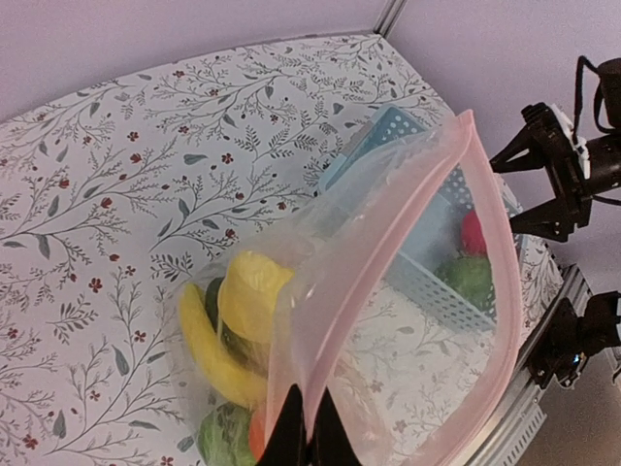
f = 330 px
### I want to know how far the surface at (378,83) is from the camera. Round it.
About 60 cm.

### The surface at (312,430) nearer to the lens than the surface at (114,232)?
Yes.

### how far between the surface at (409,285) and the surface at (312,430)
Round it.
About 35 cm.

### Is the surface at (409,285) more than 73 cm from where the picture was taken?
No.

